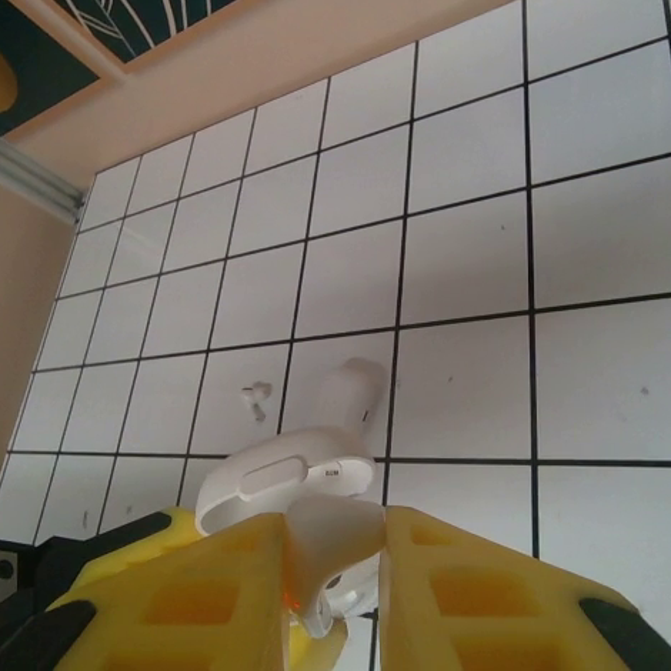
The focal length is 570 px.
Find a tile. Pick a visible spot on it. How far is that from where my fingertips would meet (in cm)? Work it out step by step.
Where the fingertips would meet: pixel (334, 542), depth ≈ 9.3 cm
Tile: pixel (626, 371), depth ≈ 33.1 cm
Forward = object depth − fingertip depth = 33.1 − 9.3 = 23.8 cm
Right of the fingertips ≈ 17.8 cm
Down from the fingertips ≈ -1.2 cm
Distance = √(forward² + right² + down²) = √(23.8² + 17.8² + (-1.2)²) = 29.7 cm
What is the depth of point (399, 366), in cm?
41.8
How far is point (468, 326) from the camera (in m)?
0.40
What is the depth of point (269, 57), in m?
0.59
